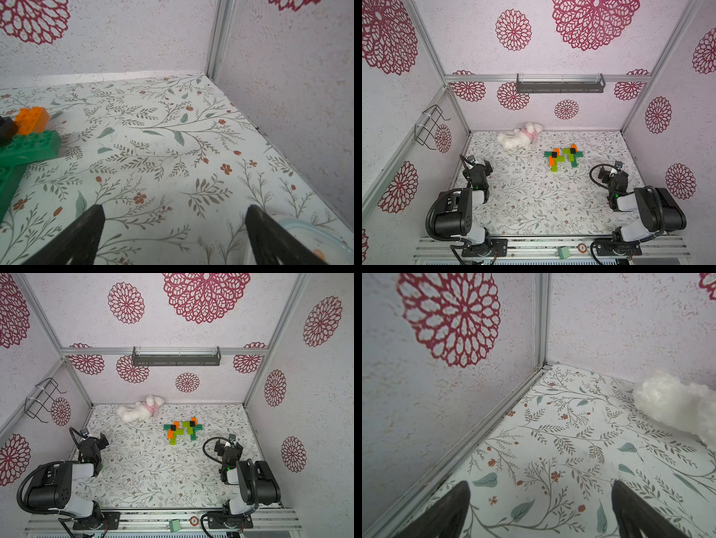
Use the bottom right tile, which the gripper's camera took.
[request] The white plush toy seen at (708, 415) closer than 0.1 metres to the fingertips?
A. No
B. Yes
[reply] A. No
